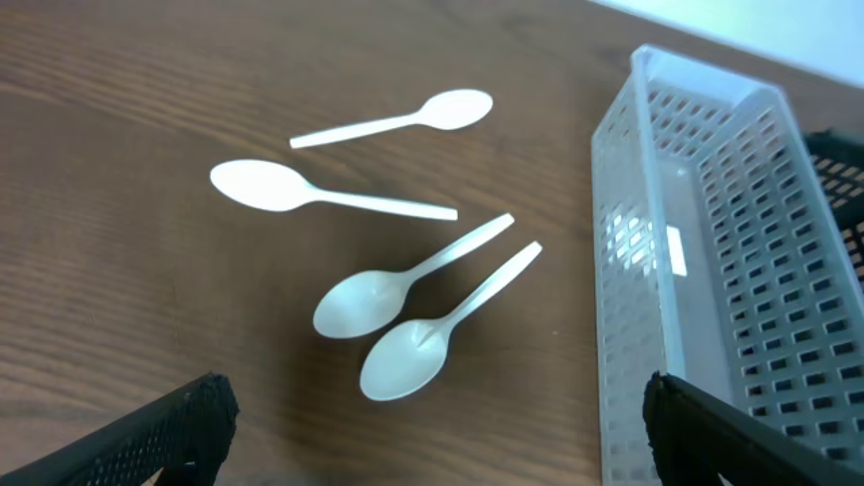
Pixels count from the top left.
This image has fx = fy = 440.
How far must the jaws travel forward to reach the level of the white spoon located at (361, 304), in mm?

Roughly 155 millimetres.

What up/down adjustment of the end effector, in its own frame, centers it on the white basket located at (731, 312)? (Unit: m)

You'd move 0.117 metres down.

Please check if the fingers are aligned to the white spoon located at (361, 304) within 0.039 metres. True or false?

False

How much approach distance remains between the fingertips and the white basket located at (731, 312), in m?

0.199 metres more.

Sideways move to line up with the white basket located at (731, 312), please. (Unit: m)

About 0.222 metres to the right, I think.

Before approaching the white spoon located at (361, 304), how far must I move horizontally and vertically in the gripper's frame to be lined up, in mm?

It's 45 millimetres to the left and 80 millimetres down in the gripper's frame.

